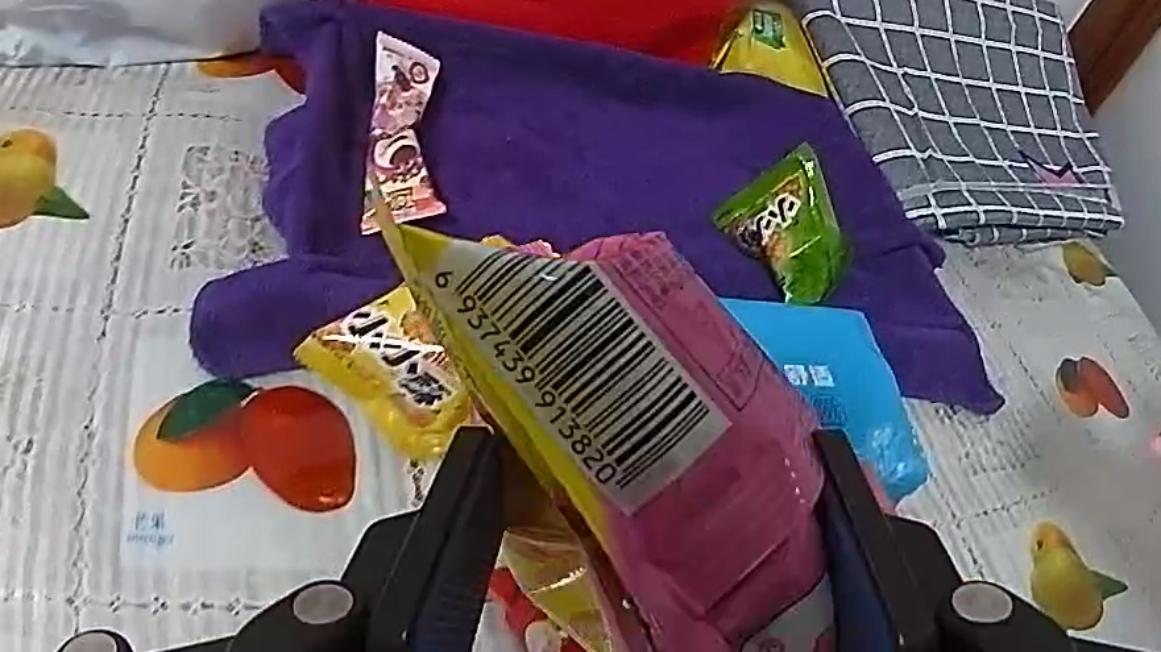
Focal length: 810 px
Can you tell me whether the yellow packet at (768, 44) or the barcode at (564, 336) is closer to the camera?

barcode

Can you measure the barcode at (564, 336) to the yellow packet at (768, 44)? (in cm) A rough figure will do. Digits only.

47

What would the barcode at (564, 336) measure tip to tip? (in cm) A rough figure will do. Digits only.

4

